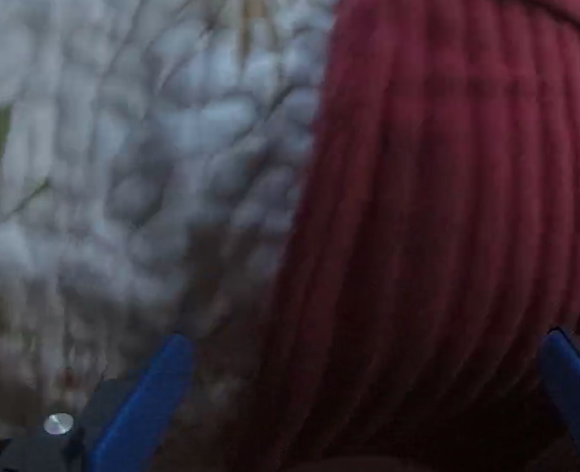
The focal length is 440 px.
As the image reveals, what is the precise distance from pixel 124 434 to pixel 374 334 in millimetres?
98

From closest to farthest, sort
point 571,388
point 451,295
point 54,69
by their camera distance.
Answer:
point 571,388 → point 54,69 → point 451,295

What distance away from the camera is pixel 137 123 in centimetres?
14.1

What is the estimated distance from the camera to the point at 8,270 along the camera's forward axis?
12.4 centimetres

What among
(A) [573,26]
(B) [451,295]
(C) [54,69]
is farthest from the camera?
(A) [573,26]

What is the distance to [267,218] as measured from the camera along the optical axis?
15.3cm

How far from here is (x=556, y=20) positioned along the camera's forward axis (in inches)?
7.66

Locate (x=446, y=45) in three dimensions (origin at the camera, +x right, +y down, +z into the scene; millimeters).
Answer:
(65, -82, 165)

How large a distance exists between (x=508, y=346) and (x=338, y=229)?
0.09 meters

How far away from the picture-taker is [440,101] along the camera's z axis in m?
0.16

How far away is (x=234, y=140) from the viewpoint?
0.15m

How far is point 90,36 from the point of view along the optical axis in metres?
0.13

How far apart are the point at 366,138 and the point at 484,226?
5.9 centimetres

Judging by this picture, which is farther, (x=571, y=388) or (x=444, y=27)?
(x=444, y=27)

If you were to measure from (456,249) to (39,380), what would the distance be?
16.5 cm

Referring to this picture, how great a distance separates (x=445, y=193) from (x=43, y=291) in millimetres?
150

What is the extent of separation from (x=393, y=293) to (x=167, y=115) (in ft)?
0.33

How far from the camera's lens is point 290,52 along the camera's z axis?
6.20 inches

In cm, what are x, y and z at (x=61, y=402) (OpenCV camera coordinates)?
(-8.8, 6.3, 14.0)

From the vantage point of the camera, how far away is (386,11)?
0.16m

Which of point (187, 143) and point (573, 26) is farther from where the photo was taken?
point (573, 26)

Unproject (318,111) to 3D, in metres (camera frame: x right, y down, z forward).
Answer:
(0.010, -0.046, 0.158)
